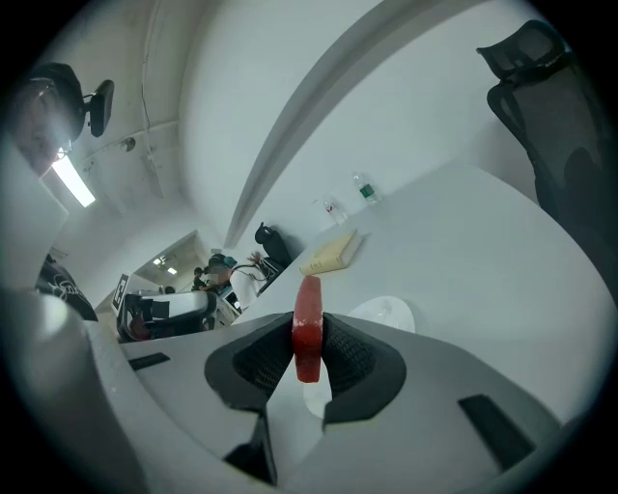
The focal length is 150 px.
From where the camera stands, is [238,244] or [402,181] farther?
[238,244]

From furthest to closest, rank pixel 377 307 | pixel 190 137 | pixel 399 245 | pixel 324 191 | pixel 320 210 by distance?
pixel 190 137 → pixel 320 210 → pixel 324 191 → pixel 399 245 → pixel 377 307

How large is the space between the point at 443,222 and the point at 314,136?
0.826 m

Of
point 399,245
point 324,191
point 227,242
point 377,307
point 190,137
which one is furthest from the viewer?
point 227,242

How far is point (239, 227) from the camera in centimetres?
194.9

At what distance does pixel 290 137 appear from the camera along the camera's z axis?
83.0 cm

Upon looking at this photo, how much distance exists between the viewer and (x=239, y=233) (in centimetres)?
206.3

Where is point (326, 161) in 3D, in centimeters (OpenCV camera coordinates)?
(10.1, -49.9, 80.9)

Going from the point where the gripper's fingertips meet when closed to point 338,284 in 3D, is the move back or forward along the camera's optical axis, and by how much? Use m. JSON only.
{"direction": "forward", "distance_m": 0.244}

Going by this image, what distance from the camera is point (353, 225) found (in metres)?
0.693

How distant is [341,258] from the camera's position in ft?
1.280

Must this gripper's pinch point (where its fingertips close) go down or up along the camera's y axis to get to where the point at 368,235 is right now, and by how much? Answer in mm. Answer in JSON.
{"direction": "up", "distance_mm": 82}

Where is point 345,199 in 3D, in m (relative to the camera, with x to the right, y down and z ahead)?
(0.221, -0.286, 0.888)

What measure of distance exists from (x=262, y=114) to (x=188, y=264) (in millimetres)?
5295

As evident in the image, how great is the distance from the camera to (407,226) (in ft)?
1.120

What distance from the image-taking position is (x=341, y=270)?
39.8cm

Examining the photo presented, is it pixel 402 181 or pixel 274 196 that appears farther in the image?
pixel 274 196

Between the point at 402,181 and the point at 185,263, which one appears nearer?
the point at 402,181

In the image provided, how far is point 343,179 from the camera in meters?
0.822

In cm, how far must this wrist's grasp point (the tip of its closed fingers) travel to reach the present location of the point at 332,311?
19.5

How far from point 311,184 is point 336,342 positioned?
0.999 meters

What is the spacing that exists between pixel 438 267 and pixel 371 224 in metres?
0.389

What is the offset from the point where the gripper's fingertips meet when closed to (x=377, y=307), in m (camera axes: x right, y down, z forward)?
(0.105, 0.039, 0.087)

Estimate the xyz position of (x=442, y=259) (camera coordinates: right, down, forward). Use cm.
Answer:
(20.8, 2.3, 18.4)

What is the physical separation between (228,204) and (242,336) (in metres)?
1.706

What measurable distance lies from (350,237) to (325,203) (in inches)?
21.43

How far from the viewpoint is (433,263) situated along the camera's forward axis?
19.3cm
